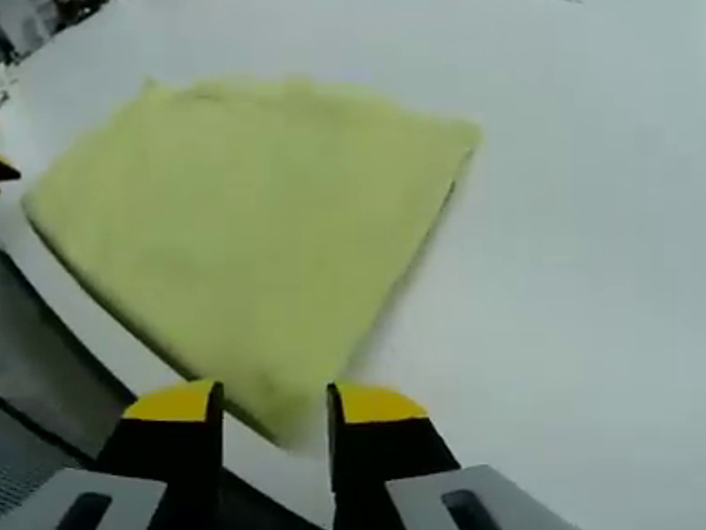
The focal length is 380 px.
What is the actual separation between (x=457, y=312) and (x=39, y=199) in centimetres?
37.6

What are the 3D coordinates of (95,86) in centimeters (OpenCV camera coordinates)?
(-39.7, -27.6, 45.7)

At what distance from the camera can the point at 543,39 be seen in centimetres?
29.6

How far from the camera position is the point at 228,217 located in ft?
0.724

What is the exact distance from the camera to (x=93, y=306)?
0.210m

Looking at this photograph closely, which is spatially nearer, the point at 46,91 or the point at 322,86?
the point at 322,86

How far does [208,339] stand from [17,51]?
658.3 centimetres

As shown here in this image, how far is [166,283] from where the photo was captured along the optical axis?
20.2 cm

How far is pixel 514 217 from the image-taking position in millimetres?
195

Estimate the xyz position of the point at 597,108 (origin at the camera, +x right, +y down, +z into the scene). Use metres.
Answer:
(0.191, -0.106, 0.230)

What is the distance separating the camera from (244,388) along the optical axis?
0.521ft

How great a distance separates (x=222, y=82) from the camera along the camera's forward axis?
333mm

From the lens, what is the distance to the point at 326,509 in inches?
5.18

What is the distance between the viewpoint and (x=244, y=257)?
20.1 cm

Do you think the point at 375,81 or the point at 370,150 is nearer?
the point at 370,150

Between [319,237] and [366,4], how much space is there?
378mm

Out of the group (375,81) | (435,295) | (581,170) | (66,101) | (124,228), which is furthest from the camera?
(66,101)

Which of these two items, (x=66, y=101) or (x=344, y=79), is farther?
(x=66, y=101)

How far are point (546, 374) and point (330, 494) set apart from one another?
0.329ft

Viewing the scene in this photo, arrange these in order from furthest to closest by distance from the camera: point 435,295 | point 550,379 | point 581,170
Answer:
1. point 581,170
2. point 435,295
3. point 550,379

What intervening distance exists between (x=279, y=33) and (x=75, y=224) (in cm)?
32.4

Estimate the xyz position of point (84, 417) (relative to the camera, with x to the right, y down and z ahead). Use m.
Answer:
(-0.151, 0.098, 0.175)

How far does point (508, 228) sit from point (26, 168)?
533 millimetres
